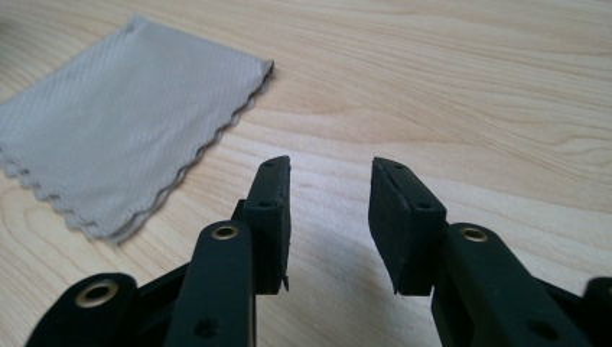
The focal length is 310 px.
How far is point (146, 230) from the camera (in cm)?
13.6
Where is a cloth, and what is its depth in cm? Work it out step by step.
Location: (108, 127)
Endpoints: (40, 199), (188, 35)
Apparent size = √((188 − 40)² + (199 − 35)²) = 221 px
True size ≈ 13.4 cm
Distance = focal length × true size ÷ apparent size = 310 × 13.4 ÷ 221 = 18.8 cm
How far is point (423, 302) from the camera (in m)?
0.11
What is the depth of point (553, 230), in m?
0.12
